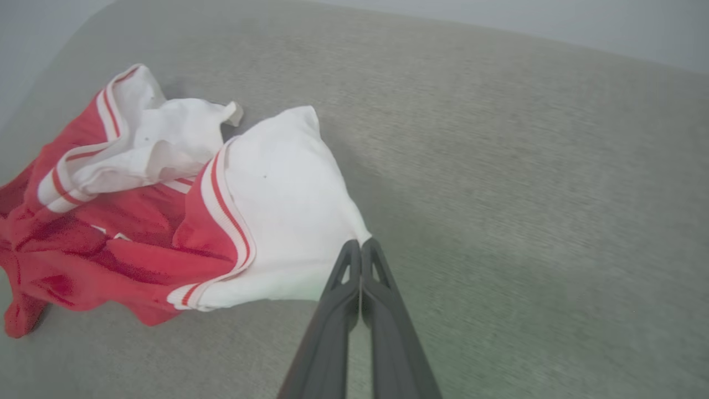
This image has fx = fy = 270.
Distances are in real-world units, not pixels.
| Distance (pixel (160, 346), pixel (211, 97)) | 210 mm |
| depth reading for pixel (211, 97) | 253 mm |
| nearer item, pixel (578, 141) vs pixel (162, 47) | Pixel (578, 141) |
| pixel (358, 24) camera range | 269 mm |
